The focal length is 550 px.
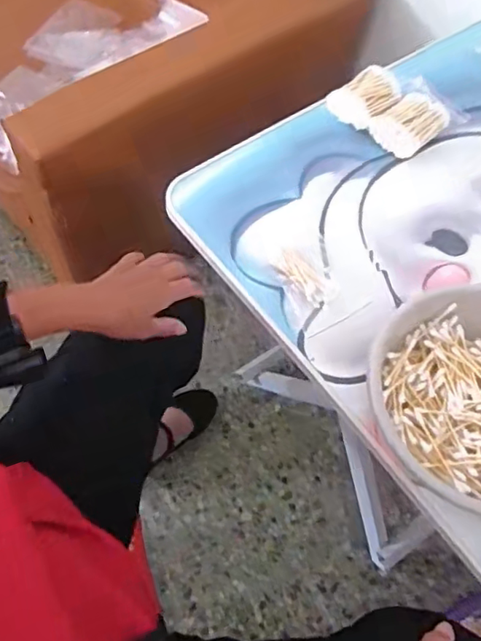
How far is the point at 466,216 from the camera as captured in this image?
620mm

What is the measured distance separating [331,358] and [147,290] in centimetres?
18.9

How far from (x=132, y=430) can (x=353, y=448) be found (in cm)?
54.9

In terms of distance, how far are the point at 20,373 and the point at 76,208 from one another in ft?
1.24

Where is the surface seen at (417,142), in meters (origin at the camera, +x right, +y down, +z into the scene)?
(0.194, -0.199, 0.649)

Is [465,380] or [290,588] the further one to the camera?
[290,588]

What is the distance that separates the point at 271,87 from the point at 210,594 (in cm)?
79.0

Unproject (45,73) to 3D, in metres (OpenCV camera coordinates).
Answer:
(-0.354, -0.447, 0.970)

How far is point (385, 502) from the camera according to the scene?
1002mm

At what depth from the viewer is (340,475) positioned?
3.266 ft

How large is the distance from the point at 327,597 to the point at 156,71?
84.8cm

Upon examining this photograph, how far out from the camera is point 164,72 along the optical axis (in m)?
0.77

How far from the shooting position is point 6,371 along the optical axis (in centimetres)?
50.1

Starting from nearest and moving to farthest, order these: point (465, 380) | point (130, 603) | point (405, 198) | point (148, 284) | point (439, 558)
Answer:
1. point (130, 603)
2. point (465, 380)
3. point (148, 284)
4. point (405, 198)
5. point (439, 558)

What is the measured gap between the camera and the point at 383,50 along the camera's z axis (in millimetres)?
803

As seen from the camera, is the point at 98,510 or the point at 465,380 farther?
the point at 98,510

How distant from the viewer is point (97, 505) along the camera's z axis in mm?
566

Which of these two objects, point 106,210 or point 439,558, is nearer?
point 106,210

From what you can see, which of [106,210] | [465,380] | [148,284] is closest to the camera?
[465,380]

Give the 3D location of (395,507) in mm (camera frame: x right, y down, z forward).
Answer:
(266, 327, 993)

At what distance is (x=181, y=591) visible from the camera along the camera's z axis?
885mm

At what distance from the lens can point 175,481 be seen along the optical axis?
0.96 metres

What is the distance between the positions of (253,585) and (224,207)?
24.96 inches
